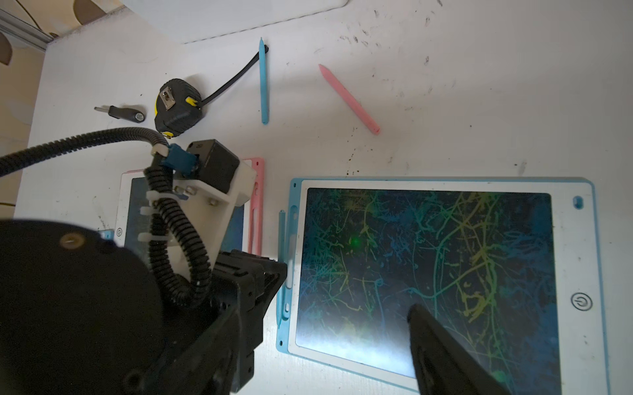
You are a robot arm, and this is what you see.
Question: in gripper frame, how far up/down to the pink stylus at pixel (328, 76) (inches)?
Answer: 3.5 inches up

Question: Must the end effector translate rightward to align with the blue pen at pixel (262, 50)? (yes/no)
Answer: no

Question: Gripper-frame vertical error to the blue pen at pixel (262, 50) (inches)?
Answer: 4.7 inches up

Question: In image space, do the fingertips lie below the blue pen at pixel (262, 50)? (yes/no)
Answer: yes

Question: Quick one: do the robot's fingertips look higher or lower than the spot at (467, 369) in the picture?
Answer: higher

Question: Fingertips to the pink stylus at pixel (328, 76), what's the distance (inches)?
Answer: roughly 10.5 inches

